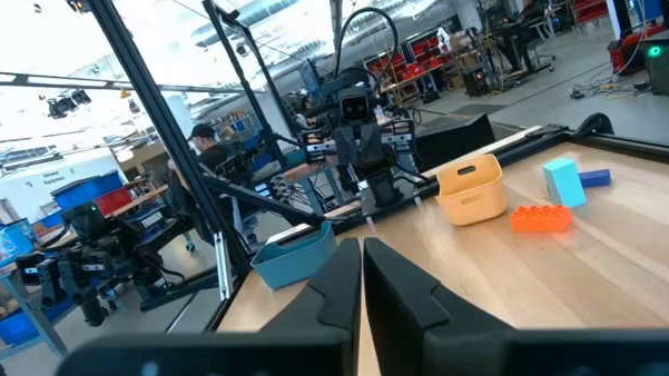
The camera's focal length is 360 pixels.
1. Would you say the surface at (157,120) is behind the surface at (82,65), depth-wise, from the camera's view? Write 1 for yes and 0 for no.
0
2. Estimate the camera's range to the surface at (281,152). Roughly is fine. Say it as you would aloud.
two hundred nineteen centimetres
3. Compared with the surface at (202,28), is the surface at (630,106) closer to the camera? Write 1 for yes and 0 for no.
1
